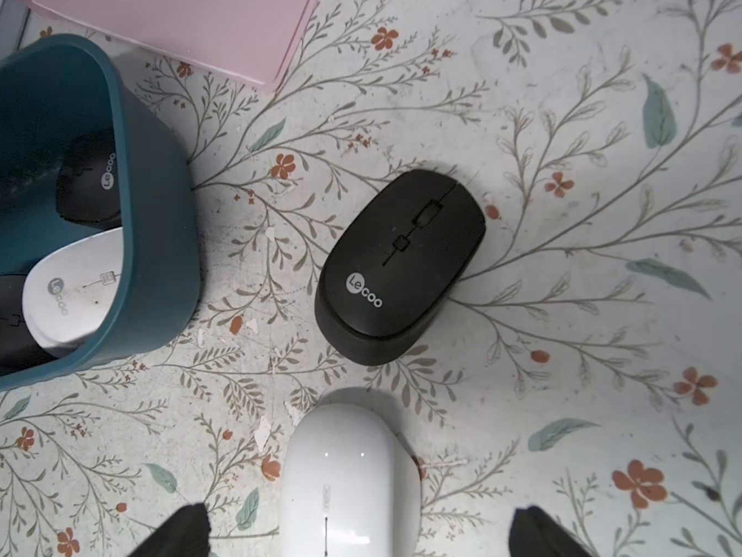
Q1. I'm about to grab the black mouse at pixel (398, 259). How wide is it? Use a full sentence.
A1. To grasp the black mouse at pixel (398, 259), the gripper must open about 5.7cm.

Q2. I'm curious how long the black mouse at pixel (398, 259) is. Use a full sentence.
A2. At full length, the black mouse at pixel (398, 259) measures close to 9.8cm.

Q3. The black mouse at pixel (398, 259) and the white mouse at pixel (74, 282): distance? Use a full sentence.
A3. The black mouse at pixel (398, 259) and the white mouse at pixel (74, 282) are 17.8cm apart.

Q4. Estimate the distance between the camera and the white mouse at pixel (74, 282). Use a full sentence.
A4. In camera coordinates, the white mouse at pixel (74, 282) has a depth of 20.3cm.

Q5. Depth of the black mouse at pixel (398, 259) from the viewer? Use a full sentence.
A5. From where the picture was taken, the black mouse at pixel (398, 259) is about 17.1cm away.

